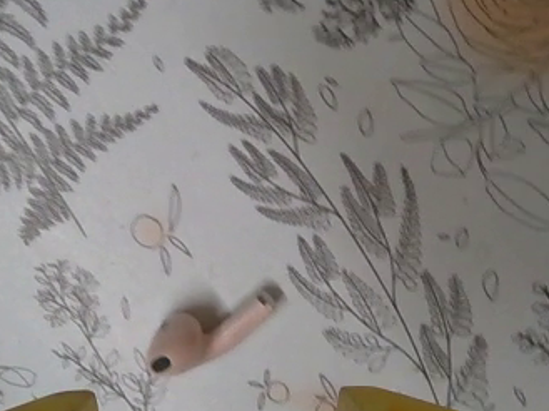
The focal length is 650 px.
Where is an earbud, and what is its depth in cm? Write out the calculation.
Pixel: (181, 346)
Edge pixels: (147, 356), (276, 301)
Apparent size = √((276 − 147)² + (356 − 301)²) = 140 px
Actual size ≈ 3.4 cm
Distance from the camera = focal length × actual size / apparent size = 650 × 3.4 / 140 = 15.8 cm
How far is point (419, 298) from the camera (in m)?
0.15
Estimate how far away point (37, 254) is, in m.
0.17
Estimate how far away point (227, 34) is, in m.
0.15
